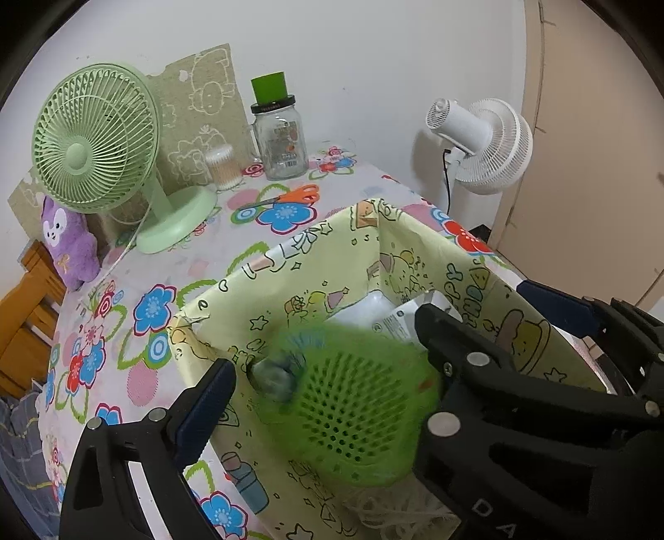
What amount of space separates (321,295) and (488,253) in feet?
0.67

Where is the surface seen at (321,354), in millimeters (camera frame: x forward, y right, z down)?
(107, -6, 28)

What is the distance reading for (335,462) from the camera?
0.280 ft

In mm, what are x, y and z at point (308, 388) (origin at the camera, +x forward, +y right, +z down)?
(101, -11, 41)

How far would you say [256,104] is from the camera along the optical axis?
1.023 ft

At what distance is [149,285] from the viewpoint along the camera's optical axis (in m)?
0.29

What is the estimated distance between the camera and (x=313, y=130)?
48.8 centimetres

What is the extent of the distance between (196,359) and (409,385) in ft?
0.33

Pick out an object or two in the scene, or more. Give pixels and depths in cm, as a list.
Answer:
- green panda speaker [353,411]: 9.4 cm
- yellow cartoon-print fabric box [290,266]: 15.2 cm

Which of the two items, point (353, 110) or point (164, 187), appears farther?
point (353, 110)

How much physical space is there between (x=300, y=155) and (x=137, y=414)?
0.42m

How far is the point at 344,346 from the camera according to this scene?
4.28 inches

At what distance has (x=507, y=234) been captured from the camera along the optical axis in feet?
3.46

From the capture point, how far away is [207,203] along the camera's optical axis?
37.1 cm

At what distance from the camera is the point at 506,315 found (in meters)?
0.11

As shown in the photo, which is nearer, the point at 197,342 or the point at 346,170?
the point at 197,342

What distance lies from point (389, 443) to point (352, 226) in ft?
0.42

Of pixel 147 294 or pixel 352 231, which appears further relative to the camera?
pixel 147 294
